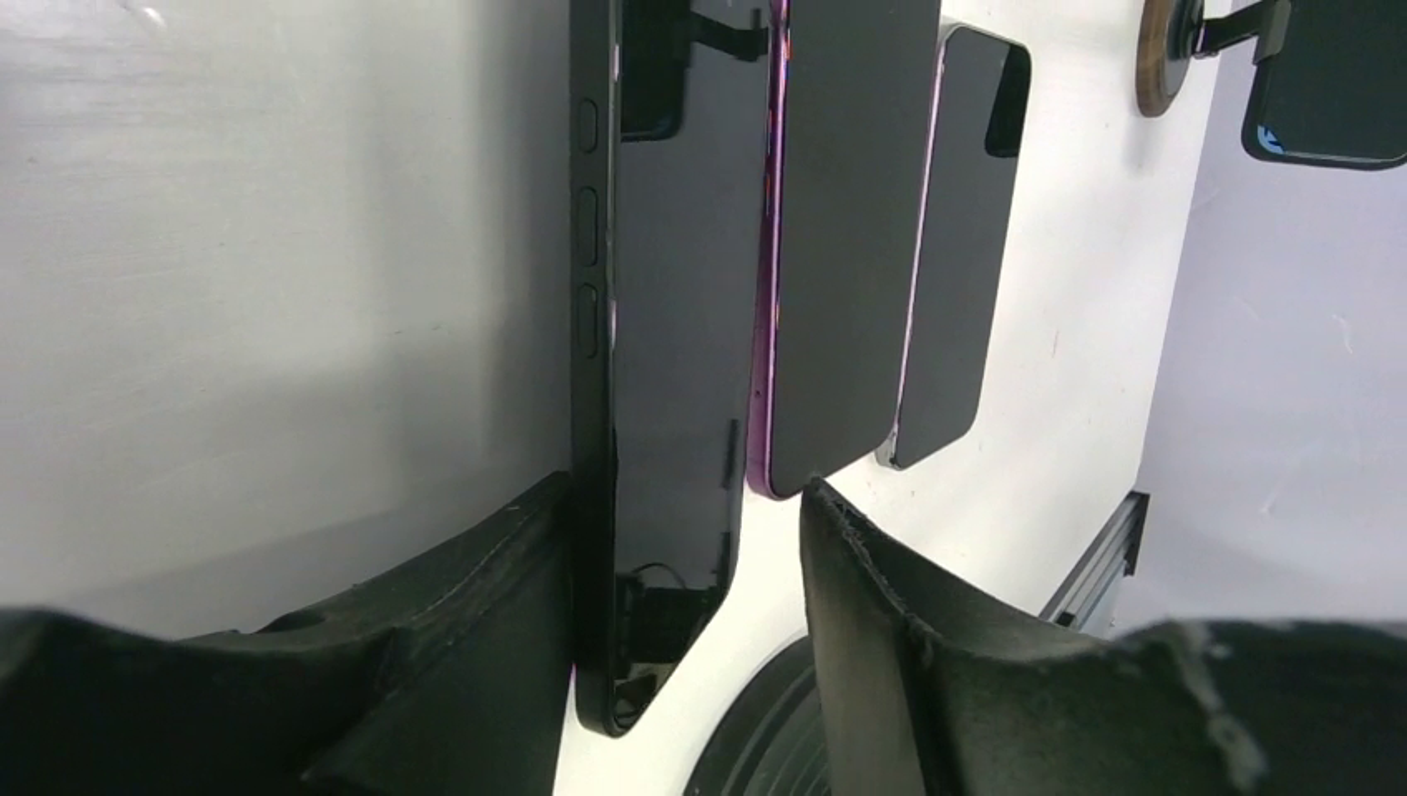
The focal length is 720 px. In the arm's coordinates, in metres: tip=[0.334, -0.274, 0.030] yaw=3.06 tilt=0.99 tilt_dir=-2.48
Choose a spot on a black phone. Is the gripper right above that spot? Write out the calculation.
Black phone: at (664, 332)
Going straight down, the gripper lands at: (690, 485)
Gap right in the image ≈ -0.008 m
Gap up in the image ≈ 0.033 m
Image right, in the arm's axes = (cos(yaw), sin(yaw)) = (cos(3.06), sin(3.06)) = (-0.997, 0.082)
Image up, in the arm's axes = (-sin(yaw), cos(yaw)) = (-0.082, -0.997)
Move = gap right × image right + gap up × image up = -0.008 × (-0.997, 0.082) + 0.033 × (-0.082, -0.997) = (0.005, -0.034) m
New position = tip + move = (0.334, -0.274) + (0.005, -0.034) = (0.339, -0.308) m
Distance to move = √(0.005² + (-0.034)²) = 0.034 m
Lined up (within 0.02 m)? 0.034 ≥ 0.02, so no
